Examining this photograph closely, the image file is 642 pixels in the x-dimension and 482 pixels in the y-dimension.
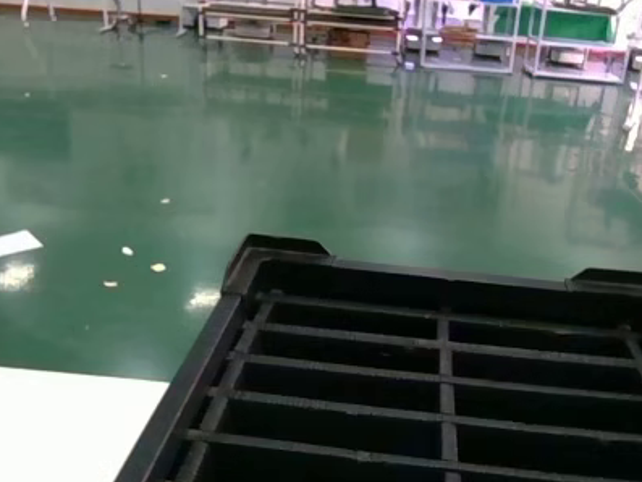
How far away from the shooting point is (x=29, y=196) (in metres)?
2.841

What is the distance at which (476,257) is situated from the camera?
2.521m

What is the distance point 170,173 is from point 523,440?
297.6 cm

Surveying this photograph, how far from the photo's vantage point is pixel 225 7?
6091 millimetres

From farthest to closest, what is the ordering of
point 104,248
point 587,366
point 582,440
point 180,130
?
1. point 180,130
2. point 104,248
3. point 587,366
4. point 582,440

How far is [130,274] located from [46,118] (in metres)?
2.053

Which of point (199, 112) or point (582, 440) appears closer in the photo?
point (582, 440)

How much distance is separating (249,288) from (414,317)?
0.125m

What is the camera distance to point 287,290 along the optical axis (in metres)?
0.496

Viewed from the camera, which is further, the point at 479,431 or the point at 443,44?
the point at 443,44

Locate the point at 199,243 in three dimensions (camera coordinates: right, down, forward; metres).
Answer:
(-0.473, 0.009, 2.531)

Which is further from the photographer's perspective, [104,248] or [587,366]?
[104,248]

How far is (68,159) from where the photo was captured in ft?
10.808

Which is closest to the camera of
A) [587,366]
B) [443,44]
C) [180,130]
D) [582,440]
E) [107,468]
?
[582,440]

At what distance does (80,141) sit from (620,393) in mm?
3546

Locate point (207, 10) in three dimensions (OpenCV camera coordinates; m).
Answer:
(-1.081, -2.214, 6.119)

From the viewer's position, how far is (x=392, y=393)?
0.409 metres

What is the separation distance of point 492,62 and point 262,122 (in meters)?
2.962

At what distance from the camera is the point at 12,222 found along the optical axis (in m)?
2.597

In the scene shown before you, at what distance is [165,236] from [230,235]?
0.829ft

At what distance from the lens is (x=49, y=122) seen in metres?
3.811

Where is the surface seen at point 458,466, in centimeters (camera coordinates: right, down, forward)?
(7.6, 12.5, 34.7)

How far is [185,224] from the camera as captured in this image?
267.5cm
